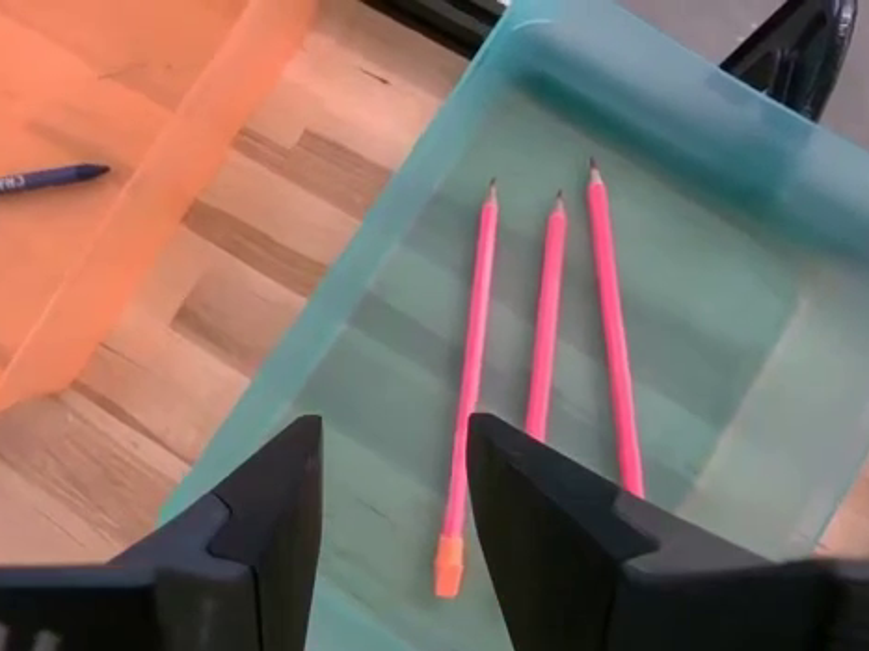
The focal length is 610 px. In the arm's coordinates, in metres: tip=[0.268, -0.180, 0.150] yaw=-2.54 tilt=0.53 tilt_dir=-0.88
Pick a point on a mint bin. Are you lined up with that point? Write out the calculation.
Mint bin: at (780, 186)
Going straight down, the gripper lands at: (389, 438)
Error right in the image ~ 0.166 m
Error up in the image ~ 0.106 m
Image right, in the arm's axes = (cos(yaw), sin(yaw)) = (cos(-2.54), sin(-2.54)) = (-0.824, -0.566)
Image up, in the arm's axes = (-sin(yaw), cos(yaw)) = (0.566, -0.824)
Move = error right * image right + error up * image up = 0.166 * (-0.824, -0.566) + 0.106 * (0.566, -0.824) = (-0.077, -0.181) m
Goal = tip + move = (0.268, -0.180) + (-0.077, -0.181) = (0.191, -0.361) m
Length of the move = sqrt((-0.077)**2 + (-0.181)**2) = 0.197 m
Lined up (within 0.02 m)? 0.197 >= 0.02, so no
